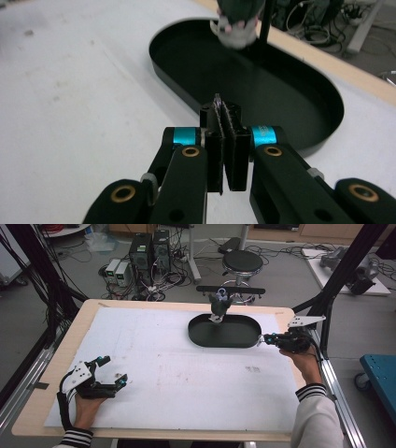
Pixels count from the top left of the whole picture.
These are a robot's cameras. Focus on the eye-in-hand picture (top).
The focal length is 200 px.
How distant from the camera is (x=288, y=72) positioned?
299 millimetres

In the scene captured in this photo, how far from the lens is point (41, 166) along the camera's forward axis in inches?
9.13

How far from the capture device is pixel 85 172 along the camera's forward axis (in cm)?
22.5

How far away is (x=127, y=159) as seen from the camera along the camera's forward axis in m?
0.232

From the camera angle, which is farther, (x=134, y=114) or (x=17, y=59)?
(x=17, y=59)

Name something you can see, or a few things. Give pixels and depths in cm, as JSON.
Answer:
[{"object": "plush", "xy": [236, 23], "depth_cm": 26.2}, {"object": "tray", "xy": [285, 98], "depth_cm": 27.7}]

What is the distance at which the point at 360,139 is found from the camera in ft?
0.767

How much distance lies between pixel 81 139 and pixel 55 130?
0.142 ft

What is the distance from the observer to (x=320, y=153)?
225 mm

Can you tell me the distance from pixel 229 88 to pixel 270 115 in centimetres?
7.0

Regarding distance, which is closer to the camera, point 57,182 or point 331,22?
point 57,182

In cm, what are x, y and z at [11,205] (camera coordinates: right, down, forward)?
(-19.2, 9.6, 20.8)

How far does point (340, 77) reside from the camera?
31.5 cm

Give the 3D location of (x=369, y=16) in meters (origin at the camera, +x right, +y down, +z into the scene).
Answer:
(1.182, -0.658, 1.393)

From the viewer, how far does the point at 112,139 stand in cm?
25.0

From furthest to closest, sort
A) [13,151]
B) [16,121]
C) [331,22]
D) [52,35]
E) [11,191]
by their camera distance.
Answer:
[331,22] → [52,35] → [16,121] → [13,151] → [11,191]

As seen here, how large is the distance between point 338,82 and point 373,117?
6.5 cm

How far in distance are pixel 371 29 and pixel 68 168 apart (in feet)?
6.629
